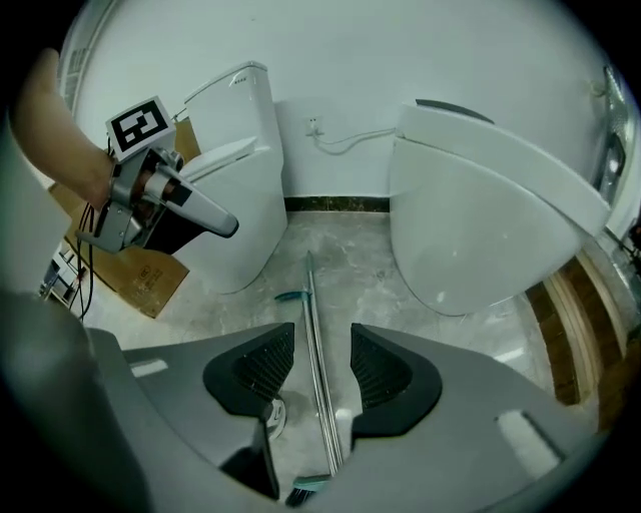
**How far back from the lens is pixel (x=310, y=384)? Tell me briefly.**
The distance between the lens and pixel (x=310, y=384) is 28.6 cm.

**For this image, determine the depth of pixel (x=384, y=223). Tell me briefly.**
The estimated depth of pixel (x=384, y=223) from the camera is 69.8 cm.

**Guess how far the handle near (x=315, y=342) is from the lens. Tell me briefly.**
Relative to the camera, the handle near (x=315, y=342) sits at a depth of 35.2 cm.

